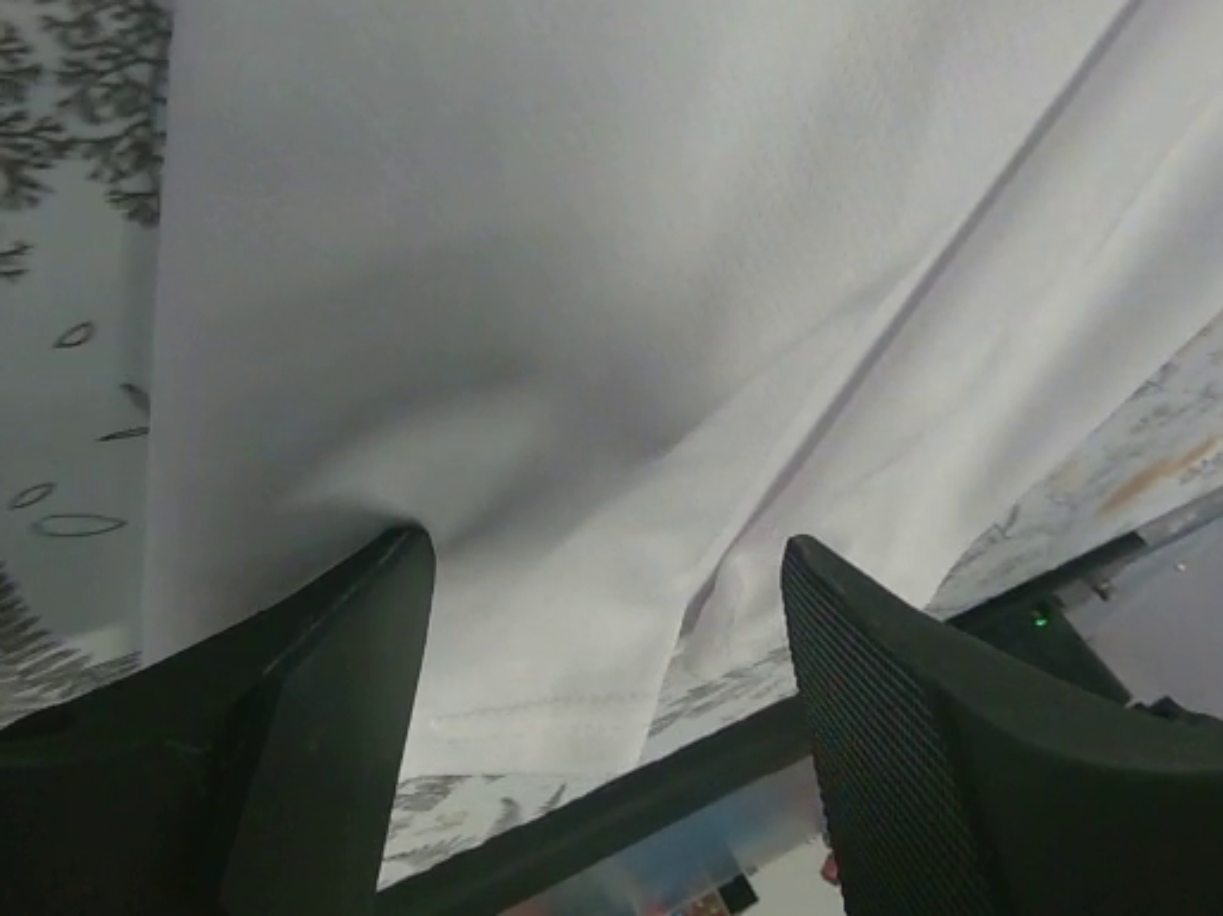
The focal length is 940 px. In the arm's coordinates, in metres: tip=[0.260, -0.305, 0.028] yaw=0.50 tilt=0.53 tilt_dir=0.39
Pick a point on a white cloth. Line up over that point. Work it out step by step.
White cloth: at (642, 218)
Spot straight below the gripper: (556, 480)
Gap right in the image: about 0.015 m
Gap up in the image: about 0.050 m
Image right, in the arm's axes = (cos(yaw), sin(yaw)) = (cos(0.50), sin(0.50)) = (0.878, 0.479)
Image up, in the arm's axes = (-sin(yaw), cos(yaw)) = (-0.479, 0.878)
Move = gap right * image right + gap up * image up = 0.015 * (0.878, 0.479) + 0.050 * (-0.479, 0.878) = (-0.011, 0.051) m
Target = tip + move = (0.260, -0.305) + (-0.011, 0.051) = (0.249, -0.254) m
Length of the move = sqrt((-0.011)^2 + 0.051^2) = 0.052 m
Lined up to begin with (within 0.02 m)? 0.052 >= 0.02, so no
